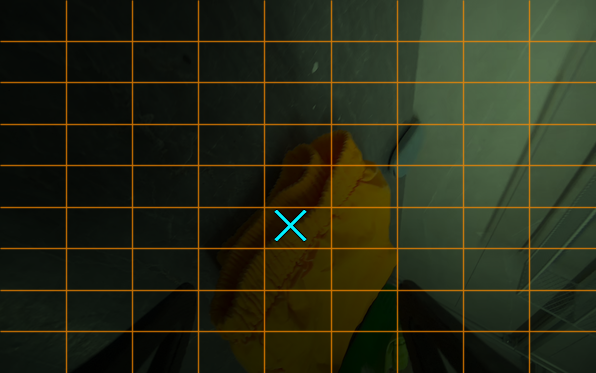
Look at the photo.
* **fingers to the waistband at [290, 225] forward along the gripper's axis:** 6.5 centimetres
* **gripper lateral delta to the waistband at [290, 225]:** left: 0.4 centimetres
